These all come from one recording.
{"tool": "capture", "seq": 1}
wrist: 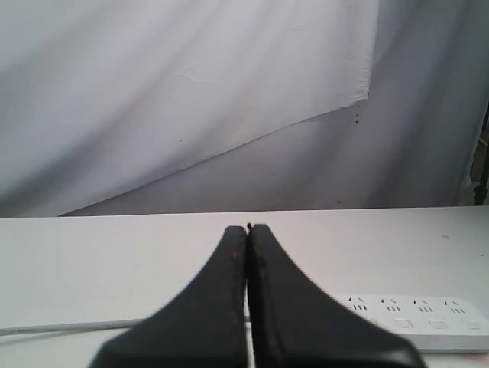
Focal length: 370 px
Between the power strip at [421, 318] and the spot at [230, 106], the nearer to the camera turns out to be the power strip at [421, 318].
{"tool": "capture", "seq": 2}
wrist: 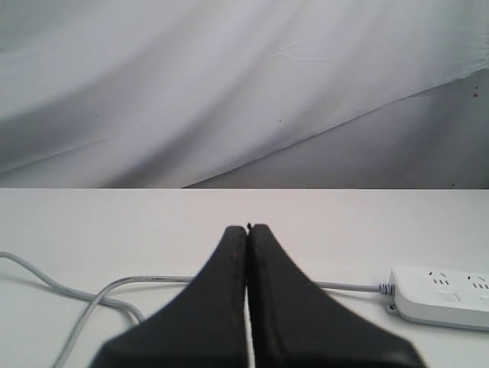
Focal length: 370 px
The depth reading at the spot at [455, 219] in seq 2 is 616 millimeters.
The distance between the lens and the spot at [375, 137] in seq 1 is 997 millimeters.
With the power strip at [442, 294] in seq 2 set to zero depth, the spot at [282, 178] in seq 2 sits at 496 millimeters.
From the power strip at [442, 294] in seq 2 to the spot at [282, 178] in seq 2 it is 521 millimeters.
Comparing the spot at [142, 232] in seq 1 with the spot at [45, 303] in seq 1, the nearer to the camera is the spot at [45, 303] in seq 1.
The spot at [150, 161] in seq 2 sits 834 millimeters from the camera.
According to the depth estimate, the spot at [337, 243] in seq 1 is 639 millimeters from the camera.
